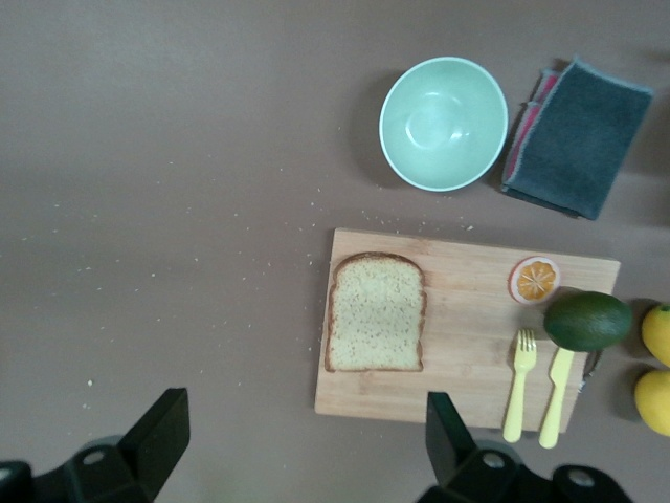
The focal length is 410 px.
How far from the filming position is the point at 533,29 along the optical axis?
1.309ft

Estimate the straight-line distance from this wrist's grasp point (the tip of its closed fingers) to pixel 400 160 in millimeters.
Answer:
295

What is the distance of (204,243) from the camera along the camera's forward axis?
456 mm

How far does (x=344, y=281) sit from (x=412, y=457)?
0.280 metres

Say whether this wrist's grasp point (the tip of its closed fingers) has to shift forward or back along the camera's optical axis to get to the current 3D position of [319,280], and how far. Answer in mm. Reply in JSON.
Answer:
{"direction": "forward", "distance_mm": 308}

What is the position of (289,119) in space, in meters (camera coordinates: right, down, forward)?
(-0.050, -0.139, 0.420)

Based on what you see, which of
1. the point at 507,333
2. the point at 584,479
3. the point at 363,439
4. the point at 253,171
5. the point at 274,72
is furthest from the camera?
the point at 363,439

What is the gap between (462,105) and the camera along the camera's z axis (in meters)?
0.398

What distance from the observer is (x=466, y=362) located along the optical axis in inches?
19.23

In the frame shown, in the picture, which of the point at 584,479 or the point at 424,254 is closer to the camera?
the point at 584,479

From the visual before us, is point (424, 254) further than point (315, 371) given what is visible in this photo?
No

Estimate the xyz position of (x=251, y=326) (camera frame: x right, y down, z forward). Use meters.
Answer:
(-0.103, 0.088, 0.487)

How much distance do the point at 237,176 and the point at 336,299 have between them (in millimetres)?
172

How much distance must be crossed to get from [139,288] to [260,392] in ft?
0.637

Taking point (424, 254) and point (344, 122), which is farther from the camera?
point (424, 254)

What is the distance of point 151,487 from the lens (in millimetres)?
120

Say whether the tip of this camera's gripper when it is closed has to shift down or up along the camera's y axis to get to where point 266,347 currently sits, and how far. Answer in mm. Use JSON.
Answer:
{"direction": "down", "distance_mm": 55}

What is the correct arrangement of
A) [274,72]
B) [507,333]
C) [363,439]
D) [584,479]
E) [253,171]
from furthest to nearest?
[363,439] → [507,333] → [253,171] → [274,72] → [584,479]

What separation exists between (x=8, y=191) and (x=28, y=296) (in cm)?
12.3

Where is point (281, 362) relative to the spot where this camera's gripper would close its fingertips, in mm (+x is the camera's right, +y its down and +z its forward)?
(-59, 75, 337)

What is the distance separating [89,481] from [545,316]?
45.7 centimetres

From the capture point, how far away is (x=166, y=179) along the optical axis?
43.6 cm

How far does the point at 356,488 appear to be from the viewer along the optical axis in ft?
1.830

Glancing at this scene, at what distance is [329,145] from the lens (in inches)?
16.86

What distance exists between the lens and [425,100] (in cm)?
40.0

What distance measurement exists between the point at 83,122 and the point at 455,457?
0.468 m

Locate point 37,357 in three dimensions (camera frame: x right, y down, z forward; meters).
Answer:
(-0.371, 0.129, 0.495)
